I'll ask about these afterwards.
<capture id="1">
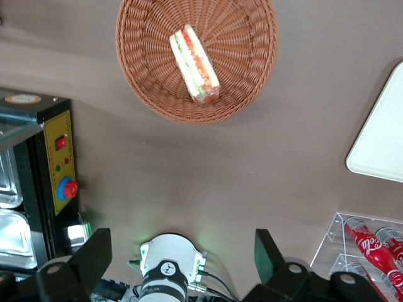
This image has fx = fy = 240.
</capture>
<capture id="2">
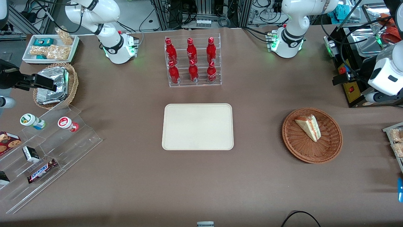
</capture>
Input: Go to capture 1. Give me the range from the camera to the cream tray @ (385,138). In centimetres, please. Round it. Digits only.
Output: 55
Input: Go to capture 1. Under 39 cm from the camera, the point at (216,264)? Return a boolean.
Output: False
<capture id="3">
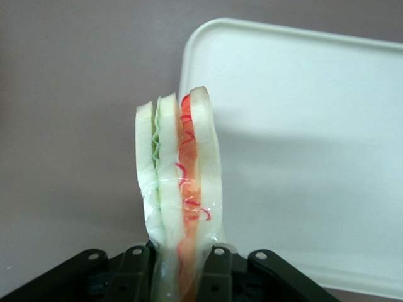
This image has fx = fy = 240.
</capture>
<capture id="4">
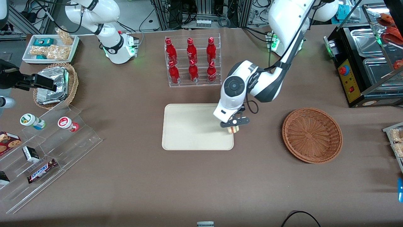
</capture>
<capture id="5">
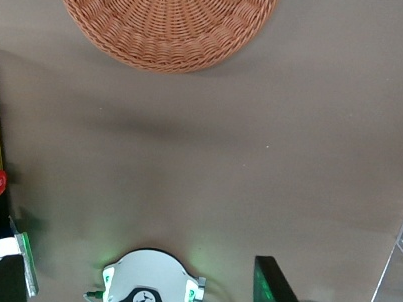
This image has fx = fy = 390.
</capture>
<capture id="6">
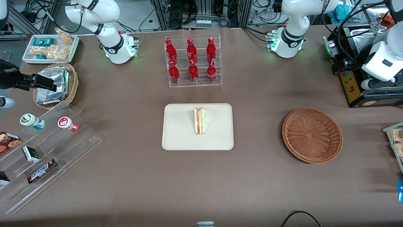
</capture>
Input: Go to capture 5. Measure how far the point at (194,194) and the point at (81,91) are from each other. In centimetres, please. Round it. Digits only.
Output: 26
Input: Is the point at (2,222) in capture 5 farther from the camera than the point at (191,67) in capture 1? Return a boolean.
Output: True
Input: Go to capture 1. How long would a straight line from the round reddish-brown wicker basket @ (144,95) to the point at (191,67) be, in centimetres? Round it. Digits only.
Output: 12
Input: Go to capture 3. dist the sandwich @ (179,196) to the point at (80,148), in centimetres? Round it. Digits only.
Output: 20
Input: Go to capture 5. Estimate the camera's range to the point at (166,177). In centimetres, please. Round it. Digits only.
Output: 67
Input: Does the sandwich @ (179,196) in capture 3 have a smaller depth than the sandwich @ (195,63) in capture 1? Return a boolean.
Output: True
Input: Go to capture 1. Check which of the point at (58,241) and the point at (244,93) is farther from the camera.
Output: point at (58,241)
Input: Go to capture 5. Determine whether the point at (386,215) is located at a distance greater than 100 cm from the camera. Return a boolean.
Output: False
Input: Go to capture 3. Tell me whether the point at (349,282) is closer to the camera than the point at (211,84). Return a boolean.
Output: False
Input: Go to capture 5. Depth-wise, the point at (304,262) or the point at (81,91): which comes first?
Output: point at (81,91)
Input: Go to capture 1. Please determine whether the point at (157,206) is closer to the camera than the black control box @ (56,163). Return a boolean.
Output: False
